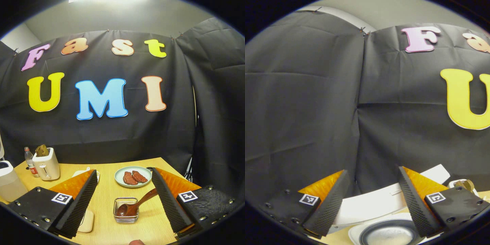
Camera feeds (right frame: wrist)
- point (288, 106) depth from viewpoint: 39 centimetres.
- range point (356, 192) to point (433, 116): 88 centimetres.
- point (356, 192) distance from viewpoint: 75 centimetres.
